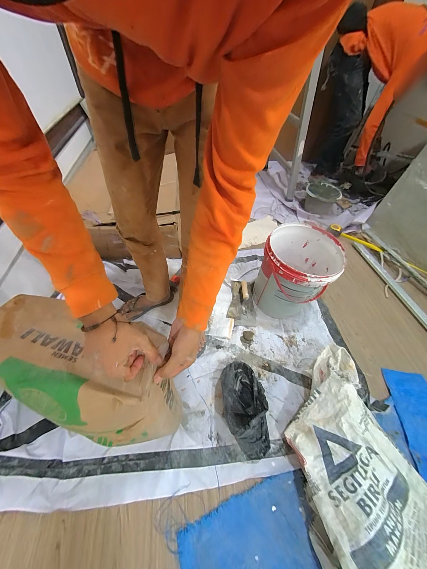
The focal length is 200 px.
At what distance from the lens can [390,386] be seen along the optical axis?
84.2cm

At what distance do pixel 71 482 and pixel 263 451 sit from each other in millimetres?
602

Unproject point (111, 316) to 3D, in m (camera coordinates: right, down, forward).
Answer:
(-0.157, 0.050, 0.312)

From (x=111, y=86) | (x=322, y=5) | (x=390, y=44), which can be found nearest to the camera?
(x=322, y=5)

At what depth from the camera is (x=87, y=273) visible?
0.297 meters

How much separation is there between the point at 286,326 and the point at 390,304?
64.4 centimetres

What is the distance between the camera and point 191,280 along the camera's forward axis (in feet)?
1.194

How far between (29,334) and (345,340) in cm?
119.1

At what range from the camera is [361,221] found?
1.356 m

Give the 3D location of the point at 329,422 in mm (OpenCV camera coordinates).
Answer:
(360, 428, 627)

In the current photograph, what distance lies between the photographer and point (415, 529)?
0.515 m

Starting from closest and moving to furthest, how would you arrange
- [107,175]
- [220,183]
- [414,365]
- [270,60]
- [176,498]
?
[270,60] → [220,183] → [107,175] → [176,498] → [414,365]

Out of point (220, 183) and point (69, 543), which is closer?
point (220, 183)

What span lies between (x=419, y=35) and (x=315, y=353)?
1.683 m

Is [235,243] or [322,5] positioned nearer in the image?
[322,5]

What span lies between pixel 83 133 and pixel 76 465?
5.687ft

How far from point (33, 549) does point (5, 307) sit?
66.4cm

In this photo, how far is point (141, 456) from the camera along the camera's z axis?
65.7 centimetres

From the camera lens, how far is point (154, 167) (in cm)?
54.0

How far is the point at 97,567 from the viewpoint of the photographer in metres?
0.522

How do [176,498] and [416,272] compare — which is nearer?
[176,498]

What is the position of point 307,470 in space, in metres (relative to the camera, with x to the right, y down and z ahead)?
(0.277, 0.548, 0.593)

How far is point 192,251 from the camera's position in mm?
356
